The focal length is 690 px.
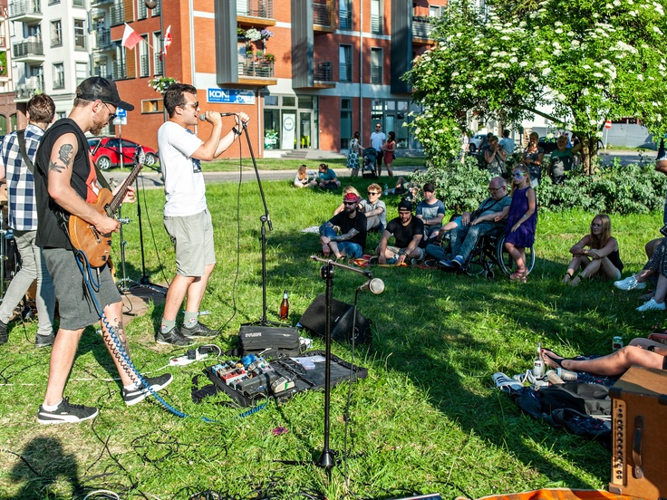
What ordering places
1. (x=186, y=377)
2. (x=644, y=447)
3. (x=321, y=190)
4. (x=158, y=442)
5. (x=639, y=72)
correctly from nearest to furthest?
(x=644, y=447) → (x=158, y=442) → (x=186, y=377) → (x=639, y=72) → (x=321, y=190)

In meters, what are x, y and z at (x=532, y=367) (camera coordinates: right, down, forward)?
(1.53, 0.90, 5.32)

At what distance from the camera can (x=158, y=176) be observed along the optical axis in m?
22.4

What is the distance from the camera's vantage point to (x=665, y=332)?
19.3ft

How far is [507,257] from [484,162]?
5.19 metres

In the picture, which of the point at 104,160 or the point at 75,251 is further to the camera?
the point at 104,160

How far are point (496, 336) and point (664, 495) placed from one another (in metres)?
2.76

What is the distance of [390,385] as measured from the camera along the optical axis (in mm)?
4940

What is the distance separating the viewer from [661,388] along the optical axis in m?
3.44

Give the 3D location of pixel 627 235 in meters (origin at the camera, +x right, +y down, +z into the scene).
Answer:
(4.69, -0.22, 11.00)

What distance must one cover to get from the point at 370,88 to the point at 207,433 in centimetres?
3680

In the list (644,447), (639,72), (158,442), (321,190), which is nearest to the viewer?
(644,447)

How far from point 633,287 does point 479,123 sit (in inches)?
339

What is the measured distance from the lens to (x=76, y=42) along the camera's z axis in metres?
42.6

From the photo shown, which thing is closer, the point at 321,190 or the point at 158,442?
the point at 158,442

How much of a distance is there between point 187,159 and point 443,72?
933 centimetres

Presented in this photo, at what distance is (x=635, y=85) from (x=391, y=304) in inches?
307

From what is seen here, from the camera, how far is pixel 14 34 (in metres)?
48.0

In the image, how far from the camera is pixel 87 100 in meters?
4.38

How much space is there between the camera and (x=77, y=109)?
172 inches

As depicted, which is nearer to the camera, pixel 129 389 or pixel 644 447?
pixel 644 447

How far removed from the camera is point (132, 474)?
3755 mm

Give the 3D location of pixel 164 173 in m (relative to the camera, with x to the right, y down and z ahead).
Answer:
(-1.37, -0.62, 5.63)
